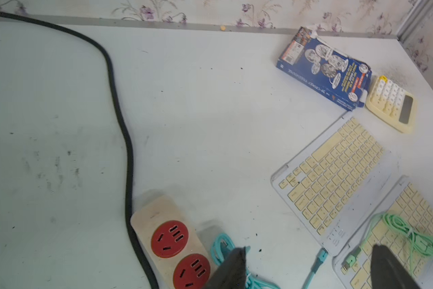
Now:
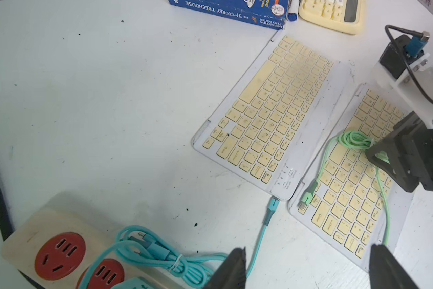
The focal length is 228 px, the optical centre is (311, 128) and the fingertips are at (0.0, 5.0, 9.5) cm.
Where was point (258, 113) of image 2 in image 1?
[323, 172]
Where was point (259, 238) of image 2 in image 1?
[306, 282]
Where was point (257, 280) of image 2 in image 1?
out of view
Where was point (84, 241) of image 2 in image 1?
[188, 233]
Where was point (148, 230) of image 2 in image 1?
[231, 242]
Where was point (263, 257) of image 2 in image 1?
out of view
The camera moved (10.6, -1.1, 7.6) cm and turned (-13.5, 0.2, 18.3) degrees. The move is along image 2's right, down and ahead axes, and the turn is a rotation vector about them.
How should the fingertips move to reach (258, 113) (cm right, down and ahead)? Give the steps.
Match in image 1: (323, 172)
Lens distortion: small
Corrected for the turn = (323, 172) rotated by (13.5, -0.2, -18.3) degrees = (327, 113)
Parallax in x = 327 - 258 = 69 px
Pixels from centre = 327 - 311 = 16 px
Depth = (focal length · move right - pixels from centre · move ahead) / parallax = (228 · 10.6 - 16 · 7.6) / 69 = (2416.8 - 121.6) / 69 = 2295.2 / 69 = 33.3 cm
Right of the camera ≈ -7.9 cm
Down from the camera ≈ -2.1 cm
From the fingertips = (right, down, depth) - fingertips = (-7.9, -2.1, 33.3) - (0.0, 5.0, 9.5) = (-7.9, -7.1, 23.8) cm
Between the fingers? no
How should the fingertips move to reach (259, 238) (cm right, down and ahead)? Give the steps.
Match in image 1: (306, 282)
Lens distortion: small
Corrected for the turn = (306, 282) rotated by (13.5, -0.2, -18.3) degrees = (341, 209)
Parallax in x = 341 - 259 = 82 px
Pixels from centre = 341 - 311 = 30 px
Depth = (focal length · move right - pixels from centre · move ahead) / parallax = (228 · 10.6 - 30 · 7.6) / 82 = (2416.8 - 228) / 82 = 2188.8 / 82 = 26.7 cm
Right of the camera ≈ -6.1 cm
Down from the camera ≈ 12.0 cm
From the fingertips = (right, down, depth) - fingertips = (-6.1, 12.0, 26.7) - (0.0, 5.0, 9.5) = (-6.1, 7.0, 17.2) cm
Between the fingers? no
